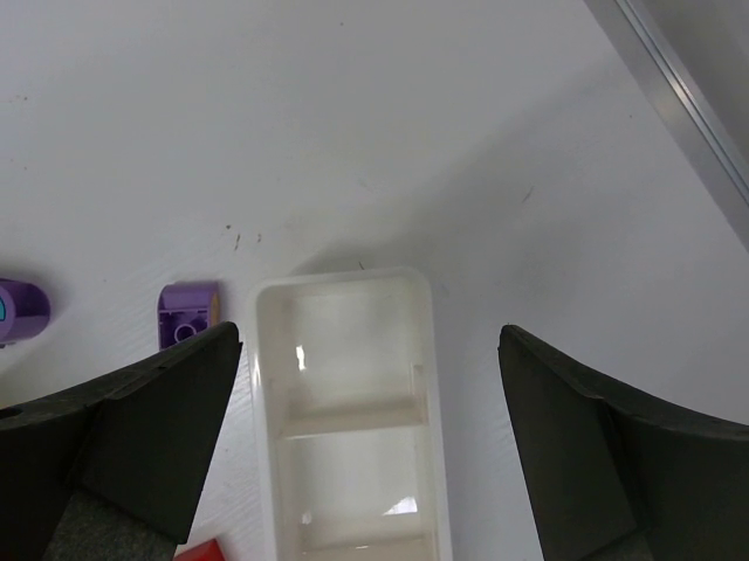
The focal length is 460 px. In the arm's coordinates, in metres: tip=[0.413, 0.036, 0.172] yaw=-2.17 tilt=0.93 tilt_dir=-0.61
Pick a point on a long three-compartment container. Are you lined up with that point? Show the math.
Long three-compartment container: at (346, 394)
Where the gripper would land if lowered straight down: (374, 319)
Gap right in the image ≈ -0.017 m
Gap up in the image ≈ -0.049 m
Image right, in the arm's axes = (cos(yaw), sin(yaw)) = (cos(-2.17), sin(-2.17)) = (-0.564, -0.826)
Image up, in the arm's axes = (-sin(yaw), cos(yaw)) = (0.826, -0.564)
Move = gap right * image right + gap up * image up = -0.017 * (-0.564, -0.826) + (-0.049) * (0.826, -0.564) = (-0.031, 0.042) m
Goal = tip + move = (0.413, 0.036) + (-0.031, 0.042) = (0.382, 0.078) m
Length of the move = sqrt((-0.031)^2 + 0.042^2) = 0.052 m
Lined up (within 0.02 m)? 0.052 >= 0.02, so no
